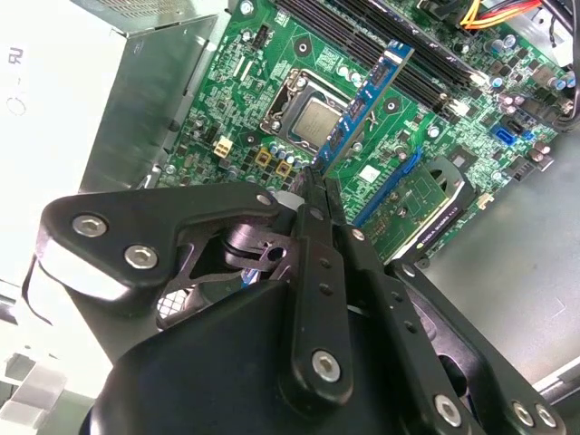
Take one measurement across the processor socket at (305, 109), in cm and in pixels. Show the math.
True size ≈ 5.0 cm
Edges: (287, 141), (323, 79)
Size in the image = √((323 − 287)² + (141 − 79)²) = 72 px
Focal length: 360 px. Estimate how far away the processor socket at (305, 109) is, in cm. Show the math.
Depth = focal length × true size ÷ size in the image = 360 × 5.0 ÷ 72 = 25.0 cm
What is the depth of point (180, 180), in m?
0.29
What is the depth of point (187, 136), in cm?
27.3
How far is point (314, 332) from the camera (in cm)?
7.1
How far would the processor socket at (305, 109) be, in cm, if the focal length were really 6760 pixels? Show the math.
Depth = focal length × true size ÷ size in the image = 6760 × 5.0 ÷ 72 = 469.4 cm
